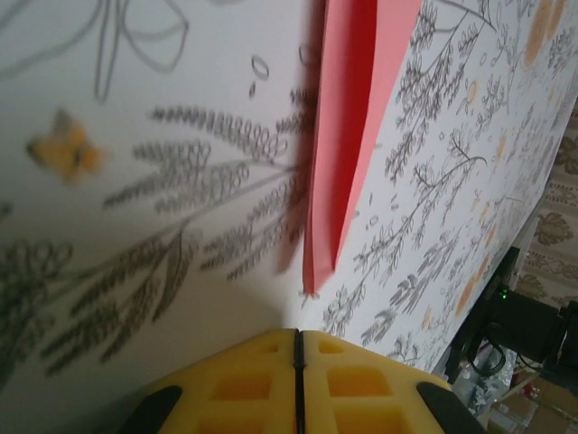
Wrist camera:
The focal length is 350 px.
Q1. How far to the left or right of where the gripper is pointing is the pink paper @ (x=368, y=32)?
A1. right 1.3 centimetres

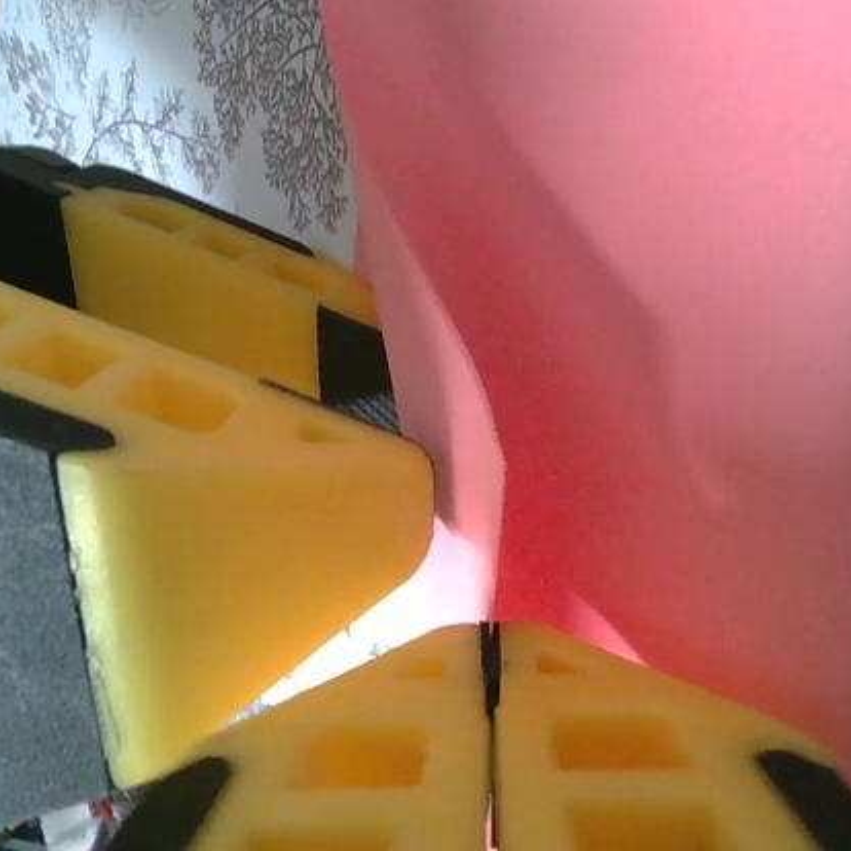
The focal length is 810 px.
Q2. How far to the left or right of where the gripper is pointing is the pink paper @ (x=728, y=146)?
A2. right 2.3 centimetres

